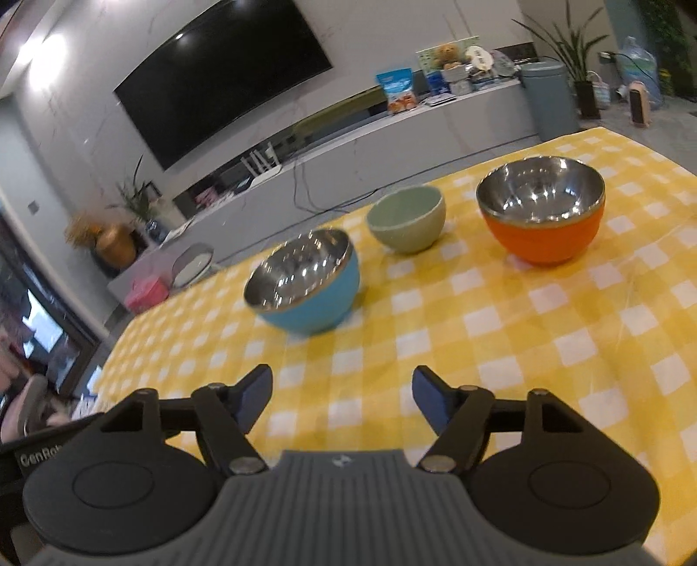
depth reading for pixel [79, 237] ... 1.8 metres
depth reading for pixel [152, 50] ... 1.2 metres
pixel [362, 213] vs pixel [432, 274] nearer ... pixel [432, 274]
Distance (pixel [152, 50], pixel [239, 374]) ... 2.0 metres
